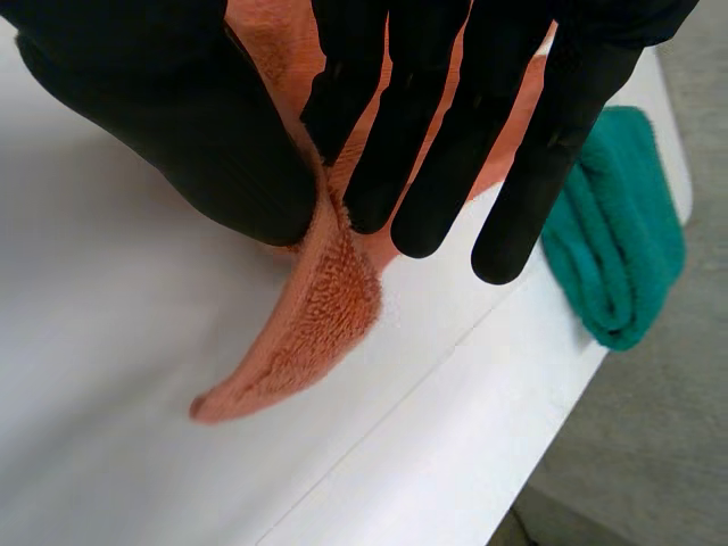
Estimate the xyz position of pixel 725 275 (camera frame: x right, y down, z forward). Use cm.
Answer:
(54.9, 1.0, 66.7)

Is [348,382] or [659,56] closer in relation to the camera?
[348,382]

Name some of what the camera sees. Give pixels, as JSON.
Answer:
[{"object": "towel", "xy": [324, 307]}]

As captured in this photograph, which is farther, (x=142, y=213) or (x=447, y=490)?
(x=447, y=490)

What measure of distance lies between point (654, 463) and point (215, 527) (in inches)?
40.84

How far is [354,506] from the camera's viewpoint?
0.237m

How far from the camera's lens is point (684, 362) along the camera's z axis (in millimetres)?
776

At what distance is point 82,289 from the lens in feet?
0.560

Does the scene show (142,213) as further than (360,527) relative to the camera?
No

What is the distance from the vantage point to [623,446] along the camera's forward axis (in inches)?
37.76

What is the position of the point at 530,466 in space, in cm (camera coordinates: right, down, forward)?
(12.8, 14.9, 33.5)

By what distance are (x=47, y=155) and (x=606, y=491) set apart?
1275 millimetres

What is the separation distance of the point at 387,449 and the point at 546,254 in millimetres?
211

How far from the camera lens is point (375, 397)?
25.2 centimetres

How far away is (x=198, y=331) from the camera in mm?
196

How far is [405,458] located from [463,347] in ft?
0.268

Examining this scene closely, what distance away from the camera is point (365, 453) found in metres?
0.245

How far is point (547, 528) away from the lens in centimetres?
130.8
